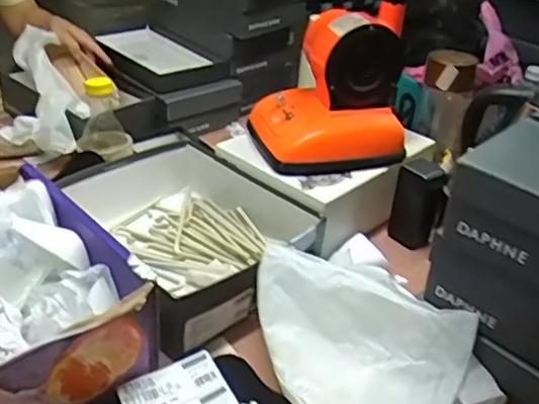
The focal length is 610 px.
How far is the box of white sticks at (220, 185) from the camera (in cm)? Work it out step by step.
Edge pixels: (96, 165), (208, 342)
Real size ≈ 29.8 cm
Apparent size = √((208 − 96)² + (342 − 165)²) = 209 px
Depth = focal length × real size / apparent size = 610 × 29.8 / 209 = 87.0 cm
